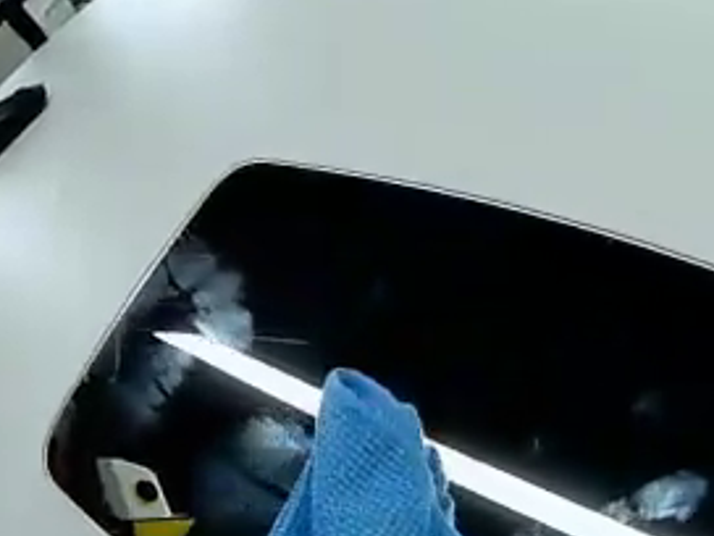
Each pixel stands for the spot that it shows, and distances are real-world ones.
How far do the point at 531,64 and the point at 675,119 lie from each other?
7.3cm

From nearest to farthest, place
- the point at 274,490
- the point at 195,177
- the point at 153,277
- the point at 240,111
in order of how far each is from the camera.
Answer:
the point at 274,490, the point at 153,277, the point at 195,177, the point at 240,111

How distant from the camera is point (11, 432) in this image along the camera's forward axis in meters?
0.204

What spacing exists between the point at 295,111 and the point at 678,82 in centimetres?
18.0

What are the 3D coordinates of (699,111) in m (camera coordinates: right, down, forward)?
(0.140, -0.074, 0.193)

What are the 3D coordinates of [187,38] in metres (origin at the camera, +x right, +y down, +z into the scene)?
(-0.131, -0.188, 0.398)

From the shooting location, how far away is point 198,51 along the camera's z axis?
0.369 metres

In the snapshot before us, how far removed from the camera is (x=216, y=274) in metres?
0.207

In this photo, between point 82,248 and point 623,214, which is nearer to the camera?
point 623,214

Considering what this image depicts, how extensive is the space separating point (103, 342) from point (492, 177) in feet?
0.544

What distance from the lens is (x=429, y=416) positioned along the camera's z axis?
0.145m

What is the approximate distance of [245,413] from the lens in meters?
0.164

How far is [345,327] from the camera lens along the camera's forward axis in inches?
6.78

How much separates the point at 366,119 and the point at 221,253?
0.089 m

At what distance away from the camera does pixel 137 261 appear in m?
0.237

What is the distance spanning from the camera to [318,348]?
0.170 meters

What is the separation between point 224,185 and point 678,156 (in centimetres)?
18.8

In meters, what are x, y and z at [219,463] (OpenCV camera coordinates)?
(-0.043, 0.058, 0.157)

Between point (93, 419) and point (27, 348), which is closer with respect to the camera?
point (93, 419)

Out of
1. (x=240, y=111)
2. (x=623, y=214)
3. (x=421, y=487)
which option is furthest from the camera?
(x=240, y=111)

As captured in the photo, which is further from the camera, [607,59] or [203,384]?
[607,59]

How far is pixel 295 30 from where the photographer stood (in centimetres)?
33.5
